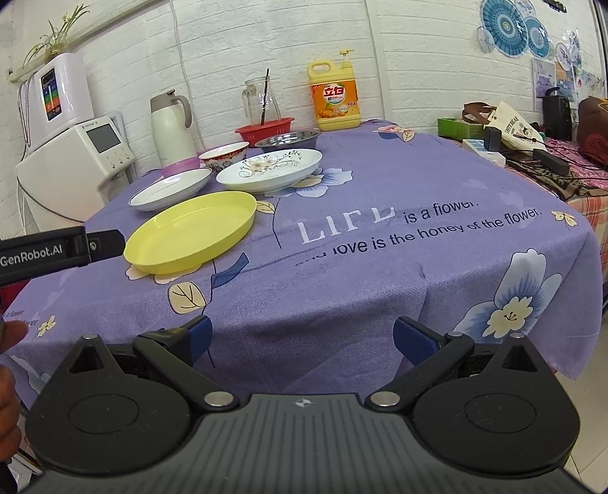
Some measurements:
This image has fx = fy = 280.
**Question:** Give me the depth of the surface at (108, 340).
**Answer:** 190 mm

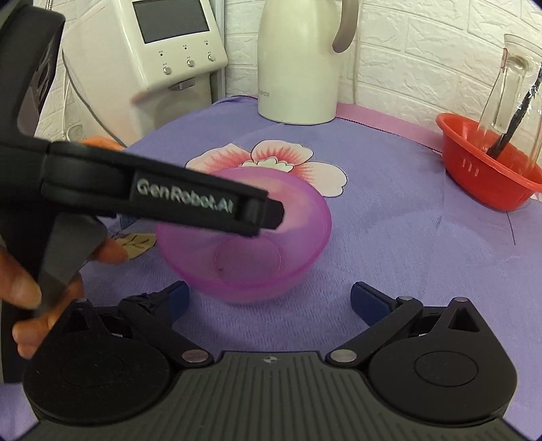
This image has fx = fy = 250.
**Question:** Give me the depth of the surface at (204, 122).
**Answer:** 351 mm

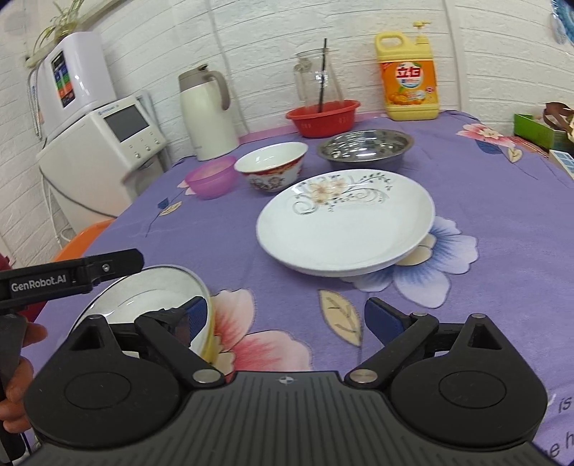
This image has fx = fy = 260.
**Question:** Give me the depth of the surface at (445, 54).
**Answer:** 526 mm

